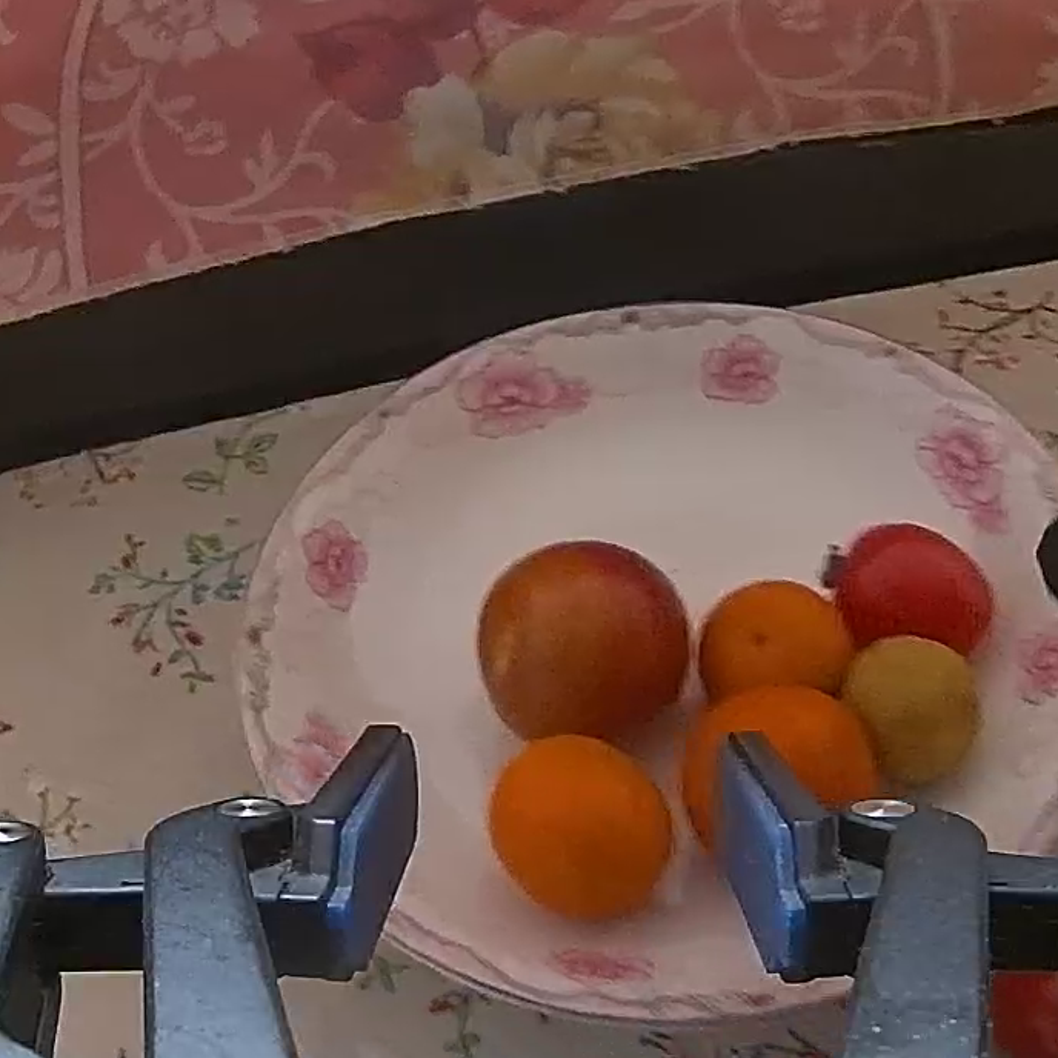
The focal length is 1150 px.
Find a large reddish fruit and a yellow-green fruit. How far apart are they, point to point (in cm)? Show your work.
Large reddish fruit: pixel (578, 635), depth: about 21.4 cm
Yellow-green fruit: pixel (912, 691), depth: about 20.6 cm
Difference across the image: about 6.3 cm
Depth difference = 21.4 - 20.6 = 0.8 cm
Total distance = sqrt(difference across the image^2 + depth difference^2) = sqrt(6.3^2 + 0.8^2) = 6.4 cm
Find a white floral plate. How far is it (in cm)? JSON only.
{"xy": [725, 442], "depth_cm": 28.6}
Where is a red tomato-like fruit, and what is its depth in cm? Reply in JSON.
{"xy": [895, 580], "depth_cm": 22.7}
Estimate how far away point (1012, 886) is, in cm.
9.6
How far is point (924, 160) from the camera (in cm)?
31.6
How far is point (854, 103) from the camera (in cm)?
30.1
